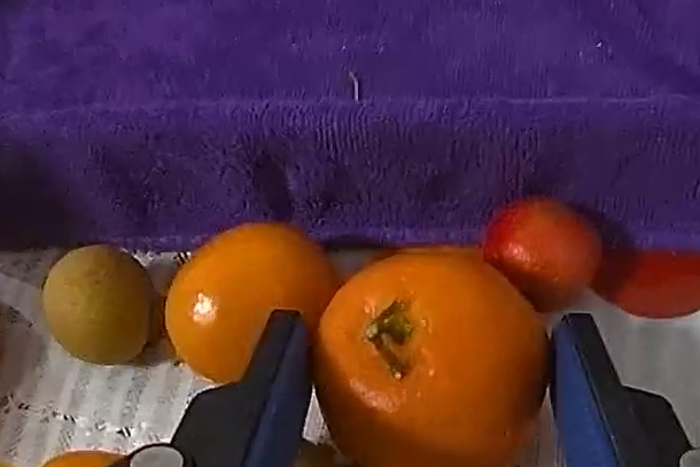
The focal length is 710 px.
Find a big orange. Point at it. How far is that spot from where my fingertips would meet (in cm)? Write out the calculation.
Where the fingertips would meet: pixel (435, 347), depth ≈ 12.9 cm
Big orange: pixel (426, 347), depth ≈ 10.3 cm
Forward = object depth - fingertip depth = 10.3 - 12.9 = -2.6 cm
Right of the fingertips ≈ -0.2 cm
Down from the fingertips ≈ -0.7 cm
Total distance = sqrt(forward^2 + right^2 + down^2) = sqrt((-2.6)^2 + (-0.2)^2 + (-0.7)^2) = 2.7 cm
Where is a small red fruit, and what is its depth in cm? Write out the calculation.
Position in the image: (541, 243)
Edges: (504, 207), (587, 288)
Apparent size = sqrt((587 - 504)^2 + (288 - 207)^2) = 116 px
Physical size ≈ 2.3 cm
Depth = focal length * physical size / apparent size = 710 * 2.3 / 116 = 14.1 cm
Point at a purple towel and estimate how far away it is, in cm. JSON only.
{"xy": [349, 10], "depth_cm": 20.5}
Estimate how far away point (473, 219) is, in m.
0.148
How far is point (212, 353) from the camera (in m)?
0.126
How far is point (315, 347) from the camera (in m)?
0.112
